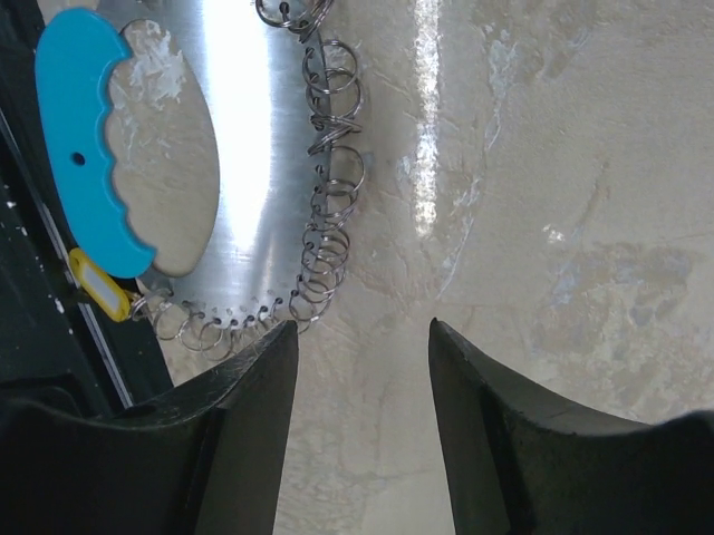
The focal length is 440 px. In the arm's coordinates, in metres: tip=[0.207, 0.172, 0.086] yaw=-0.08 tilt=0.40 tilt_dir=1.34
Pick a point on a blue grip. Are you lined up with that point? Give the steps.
Blue grip: pixel (80, 49)
Spot straight below the gripper: (353, 236)
Offset right in the image ~ -0.107 m
Offset up in the image ~ 0.085 m
Image right, in the arm's axes = (cos(yaw), sin(yaw)) = (cos(-0.08), sin(-0.08)) = (0.997, -0.080)
Image up, in the arm's axes = (-sin(yaw), cos(yaw)) = (0.080, 0.997)
Move = offset right * image right + offset up * image up = -0.107 * (0.997, -0.080) + 0.085 * (0.080, 0.997) = (-0.100, 0.093) m
Goal = tip + move = (0.207, 0.172) + (-0.100, 0.093) = (0.107, 0.265) m
Distance to move = sqrt((-0.100)**2 + 0.093**2) = 0.137 m
Lined up (within 0.02 m)? 0.137 >= 0.02, so no
